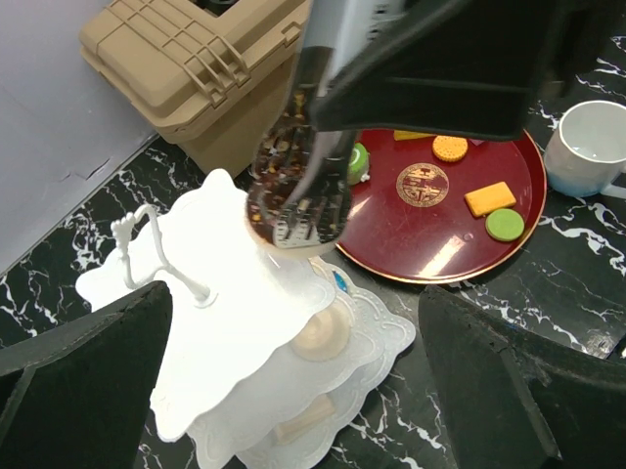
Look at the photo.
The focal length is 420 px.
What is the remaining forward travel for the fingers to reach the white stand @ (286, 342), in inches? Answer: Approximately 1.7 inches.
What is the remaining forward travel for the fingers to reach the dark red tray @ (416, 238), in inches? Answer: Approximately 10.8 inches.
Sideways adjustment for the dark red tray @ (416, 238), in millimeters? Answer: 155 millimeters to the right.
